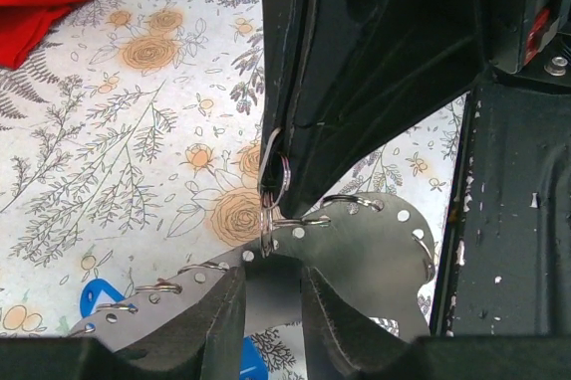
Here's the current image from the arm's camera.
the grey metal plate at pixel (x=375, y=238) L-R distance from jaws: right by 3.5 centimeters
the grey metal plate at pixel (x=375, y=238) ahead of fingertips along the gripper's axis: 0.8 centimeters
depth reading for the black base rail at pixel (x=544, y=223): 23.7 centimeters
